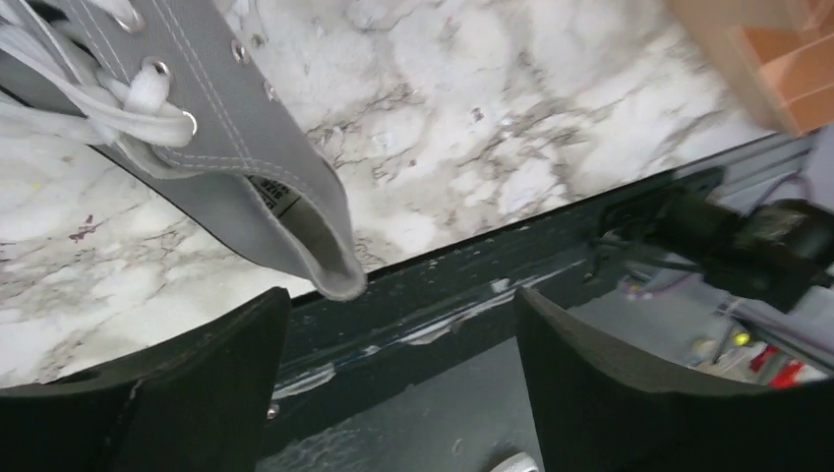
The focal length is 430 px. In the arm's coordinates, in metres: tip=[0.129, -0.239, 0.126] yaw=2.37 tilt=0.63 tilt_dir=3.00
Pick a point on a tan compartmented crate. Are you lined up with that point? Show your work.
Tan compartmented crate: pixel (789, 74)
Spot straight below the gripper: (348, 239)
Offset right in the picture ≈ 0.442 m
Offset up in the picture ≈ 0.034 m
Picture right, in the arm's axes = (cos(yaw), sin(yaw)) = (cos(2.37), sin(2.37)) = (-0.717, 0.697)
Picture up, in the arm's axes = (-sin(yaw), cos(yaw)) = (-0.697, -0.717)
Move = offset right * picture right + offset up * picture up = 0.442 * (-0.717, 0.697) + 0.034 * (-0.697, -0.717) = (-0.341, 0.284) m
New position = tip + move = (0.129, -0.239) + (-0.341, 0.284) = (-0.212, 0.045) m
Distance to move = sqrt((-0.341)^2 + 0.284^2) = 0.444 m
Lined up (within 0.02 m)? 0.444 >= 0.02, so no
